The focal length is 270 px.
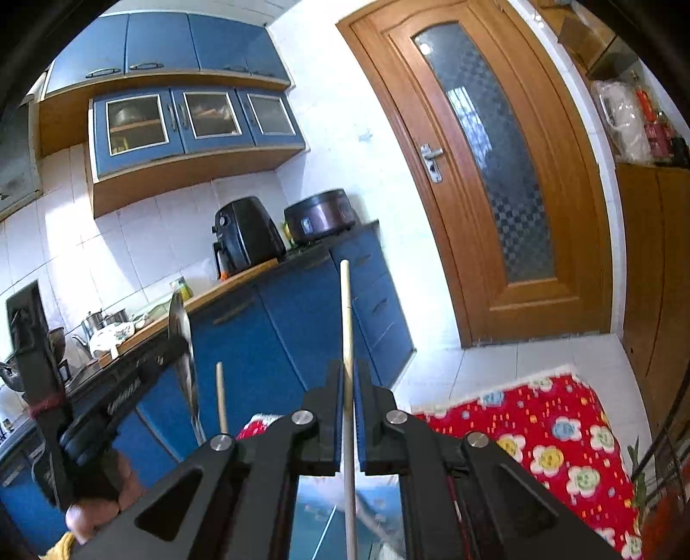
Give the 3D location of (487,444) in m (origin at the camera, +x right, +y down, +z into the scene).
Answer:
(0.042, 0.043, 0.061)

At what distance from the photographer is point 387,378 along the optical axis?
125.6 cm

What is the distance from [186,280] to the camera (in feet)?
3.299

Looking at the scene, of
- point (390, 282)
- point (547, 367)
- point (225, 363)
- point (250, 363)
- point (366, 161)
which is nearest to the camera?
point (225, 363)

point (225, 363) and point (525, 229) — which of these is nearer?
point (225, 363)

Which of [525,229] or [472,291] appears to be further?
[472,291]

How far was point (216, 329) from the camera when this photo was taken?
0.628m

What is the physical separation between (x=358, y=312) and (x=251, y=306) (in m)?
0.516

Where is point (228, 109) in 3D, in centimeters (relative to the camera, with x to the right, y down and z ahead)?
(-54.0, -87.5, 89.6)

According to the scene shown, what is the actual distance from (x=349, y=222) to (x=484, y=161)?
0.681 m

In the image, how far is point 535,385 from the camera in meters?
0.269

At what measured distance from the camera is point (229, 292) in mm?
664

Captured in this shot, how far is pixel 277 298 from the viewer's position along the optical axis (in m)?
0.806

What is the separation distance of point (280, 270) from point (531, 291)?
43.33 inches

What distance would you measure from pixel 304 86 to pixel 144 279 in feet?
4.243

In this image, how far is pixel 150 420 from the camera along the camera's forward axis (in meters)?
0.445

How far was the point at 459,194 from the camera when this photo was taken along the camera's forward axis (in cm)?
102.8
